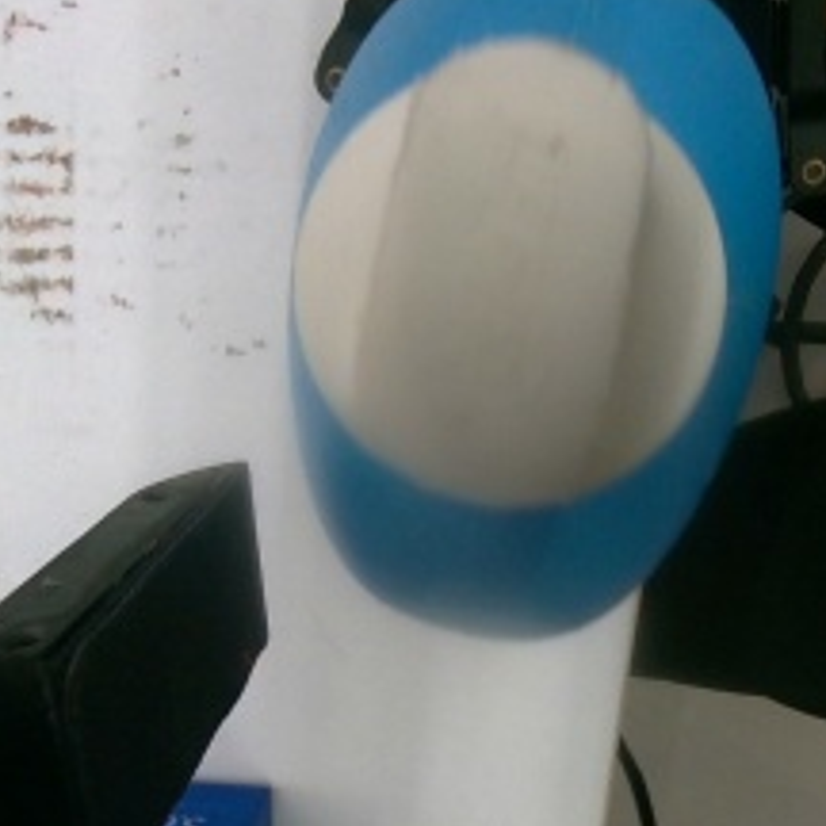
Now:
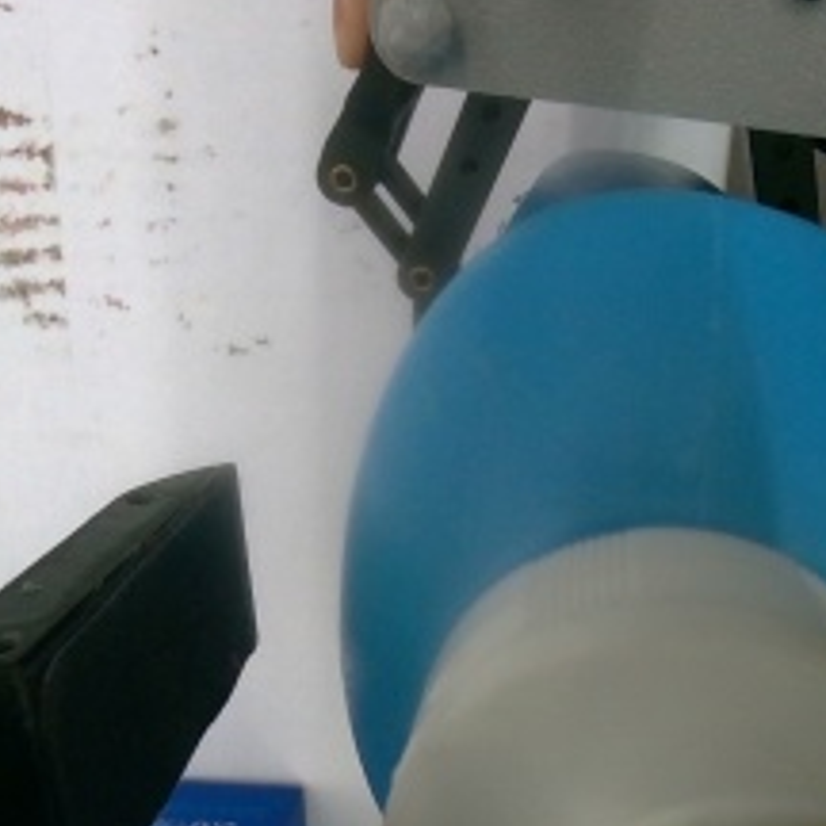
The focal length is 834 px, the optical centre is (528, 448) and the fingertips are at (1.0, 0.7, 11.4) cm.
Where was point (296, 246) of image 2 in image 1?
[294, 256]
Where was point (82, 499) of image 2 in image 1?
[73, 490]
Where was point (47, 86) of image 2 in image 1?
[73, 98]
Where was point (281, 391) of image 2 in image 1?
[275, 392]
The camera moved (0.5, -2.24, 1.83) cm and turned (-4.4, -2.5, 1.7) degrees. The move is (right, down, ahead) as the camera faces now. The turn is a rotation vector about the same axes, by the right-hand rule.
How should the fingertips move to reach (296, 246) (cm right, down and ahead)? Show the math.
In image 1: (294, 256)
Lens distortion: small
Without the rotation = (294, 256) rotated by (4.4, 2.5, -1.7) degrees = (322, 196)
Parallax in y = 196 − 246 = -50 px
Pixels from centre = 196 − 448 = -252 px
Depth = (focal length × move down − pixels from centre × move ahead) ÷ parallax = (834 × (-2.24) − (-252) × 1.83) ÷ (-50) = (-1868.16 − (-461.16)) ÷ (-50) = -1407 ÷ (-50) = 28.1 cm
Right of the camera = (x − centre x) × depth ÷ focal length = (296 − 528) × 28.1 ÷ 834 = -7.8 cm
Down from the camera = (y − centre y) × depth ÷ focal length = (246 − 448) × 28.1 ÷ 834 = -6.8 cm
From the fingertips = (right, down, depth) − fingertips = (-7.8, -6.8, 28.1) − (1.0, 0.7, 11.4) = (-8.8, -7.5, 16.7) cm
Between the fingers? no
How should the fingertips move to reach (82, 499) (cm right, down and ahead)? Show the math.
In image 1: (73, 490)
Lens distortion: small
Without the rotation = (73, 490) rotated by (4.4, 2.5, -1.7) degrees = (120, 438)
Parallax in y = 438 − 499 = -61 px
Pixels from centre = 438 − 448 = -10 px
Depth = (focal length × move down − pixels from centre × move ahead) ÷ parallax = (834 × (-2.24) − (-10) × 1.83) ÷ (-61) = (-1868.16 − (-18.3)) ÷ (-61) = -1849.86 ÷ (-61) = 30.3 cm
Right of the camera ≈ -16.4 cm
Down from the camera ≈ 1.9 cm
From the fingertips = (right, down, depth) − fingertips = (-16.4, 1.9, 30.3) − (1.0, 0.7, 11.4) = (-17.4, 1.2, 18.9) cm
Between the fingers? no
